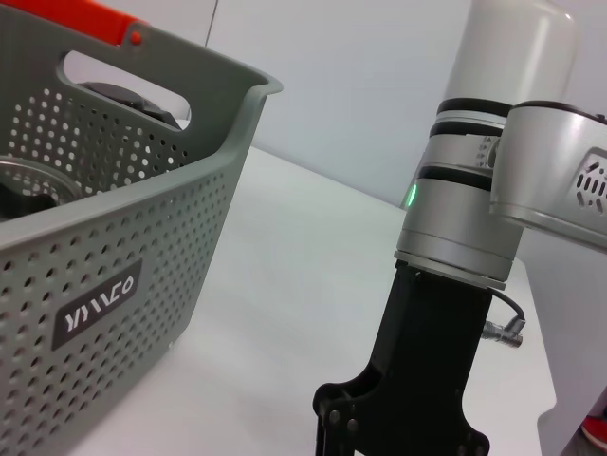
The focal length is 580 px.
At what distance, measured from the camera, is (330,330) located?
491 millimetres

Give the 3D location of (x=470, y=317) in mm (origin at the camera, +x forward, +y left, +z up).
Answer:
(266, -79, -39)

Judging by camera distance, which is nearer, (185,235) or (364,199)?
(185,235)

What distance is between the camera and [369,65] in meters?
0.810

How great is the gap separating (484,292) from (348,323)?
256 millimetres

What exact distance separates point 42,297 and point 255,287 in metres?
0.308

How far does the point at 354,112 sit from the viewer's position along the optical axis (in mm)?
840

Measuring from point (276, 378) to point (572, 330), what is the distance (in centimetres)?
58.9

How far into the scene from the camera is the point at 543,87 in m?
0.273

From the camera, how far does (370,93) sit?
823 millimetres

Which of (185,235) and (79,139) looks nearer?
(185,235)

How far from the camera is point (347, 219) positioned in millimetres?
747

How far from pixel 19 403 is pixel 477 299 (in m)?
0.198

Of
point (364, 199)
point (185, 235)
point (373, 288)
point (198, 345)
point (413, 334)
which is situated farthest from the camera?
point (364, 199)

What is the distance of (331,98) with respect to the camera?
844 millimetres

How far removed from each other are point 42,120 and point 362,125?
0.497 meters

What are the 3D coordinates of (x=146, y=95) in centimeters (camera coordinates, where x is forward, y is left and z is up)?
(79.7, 20.7, 18.7)

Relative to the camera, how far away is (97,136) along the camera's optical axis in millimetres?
436

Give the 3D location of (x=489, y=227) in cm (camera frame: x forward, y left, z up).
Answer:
(26.6, -8.8, 0.2)

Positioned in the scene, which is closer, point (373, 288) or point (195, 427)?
point (195, 427)

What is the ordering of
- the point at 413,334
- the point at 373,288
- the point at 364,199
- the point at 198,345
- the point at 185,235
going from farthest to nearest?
the point at 364,199 > the point at 373,288 > the point at 198,345 > the point at 185,235 > the point at 413,334

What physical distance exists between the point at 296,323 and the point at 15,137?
265 mm

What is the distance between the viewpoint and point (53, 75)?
0.430 m
